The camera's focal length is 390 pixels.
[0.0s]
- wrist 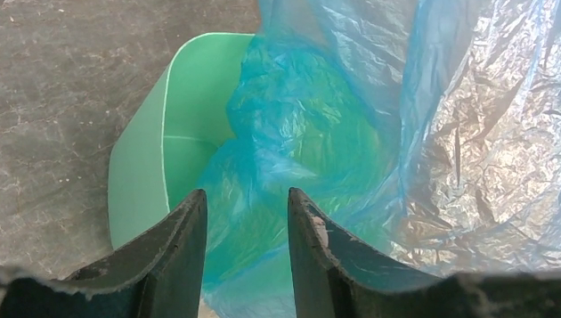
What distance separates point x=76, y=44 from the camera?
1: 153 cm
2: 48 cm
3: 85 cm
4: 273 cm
2
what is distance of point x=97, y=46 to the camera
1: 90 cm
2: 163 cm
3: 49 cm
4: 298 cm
3
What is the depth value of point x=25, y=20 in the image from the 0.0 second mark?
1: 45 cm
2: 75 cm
1
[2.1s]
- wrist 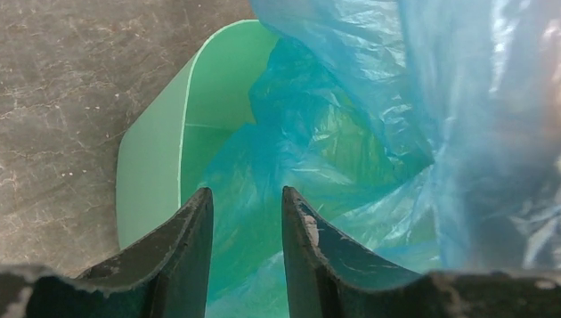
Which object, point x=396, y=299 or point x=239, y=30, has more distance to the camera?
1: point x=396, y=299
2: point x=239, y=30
2
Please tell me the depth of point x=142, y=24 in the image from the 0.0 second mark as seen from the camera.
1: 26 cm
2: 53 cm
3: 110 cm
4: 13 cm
2
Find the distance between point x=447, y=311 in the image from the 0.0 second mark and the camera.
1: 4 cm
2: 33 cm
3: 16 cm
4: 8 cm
1
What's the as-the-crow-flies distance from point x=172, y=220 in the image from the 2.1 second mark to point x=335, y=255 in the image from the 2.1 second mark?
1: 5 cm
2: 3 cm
1
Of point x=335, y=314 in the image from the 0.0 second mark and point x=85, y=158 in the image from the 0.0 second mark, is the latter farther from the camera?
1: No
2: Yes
2
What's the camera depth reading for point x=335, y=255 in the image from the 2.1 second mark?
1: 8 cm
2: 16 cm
1
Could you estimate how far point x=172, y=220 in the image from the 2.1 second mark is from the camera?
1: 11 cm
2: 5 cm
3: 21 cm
1
